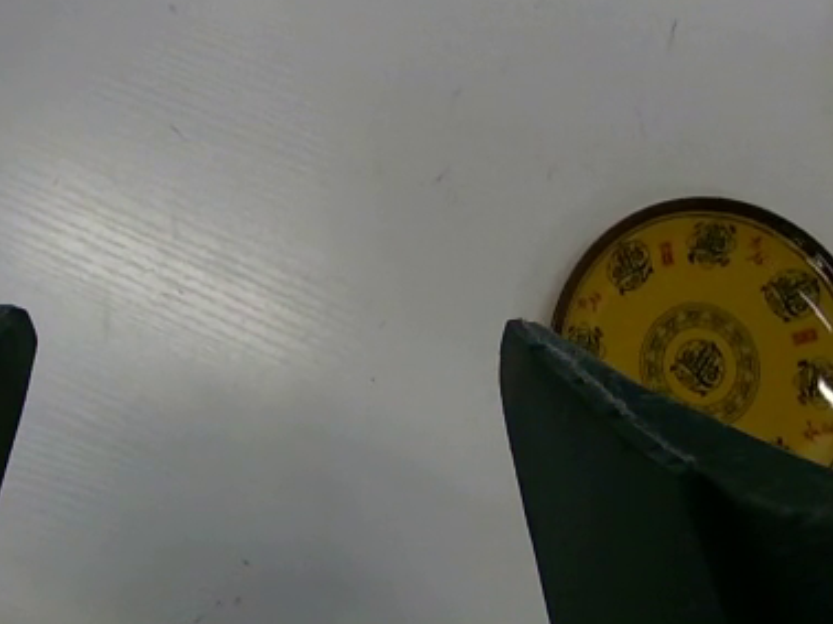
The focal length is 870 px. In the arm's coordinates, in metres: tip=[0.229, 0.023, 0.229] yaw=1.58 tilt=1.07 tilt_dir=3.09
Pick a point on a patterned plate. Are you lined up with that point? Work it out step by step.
Patterned plate: pixel (704, 296)
Going straight down, the gripper lands at: (228, 373)
Offset right in the image ≈ 0.207 m
Offset up in the image ≈ 0.034 m
Image right, in the arm's axes = (cos(yaw), sin(yaw)) = (cos(1.58), sin(1.58)) = (-0.009, 1.000)
Image up, in the arm's axes = (-sin(yaw), cos(yaw)) = (-1.000, -0.009)
Move = offset right · image right + offset up · image up = 0.207 · (-0.009, 1.000) + 0.034 · (-1.000, -0.009) = (-0.036, 0.207) m
Goal = tip + move = (0.229, 0.023) + (-0.036, 0.207) = (0.193, 0.230) m
Distance to move = √((-0.036)² + 0.207²) = 0.210 m
Lined up (within 0.02 m)? 0.210 ≥ 0.02, so no
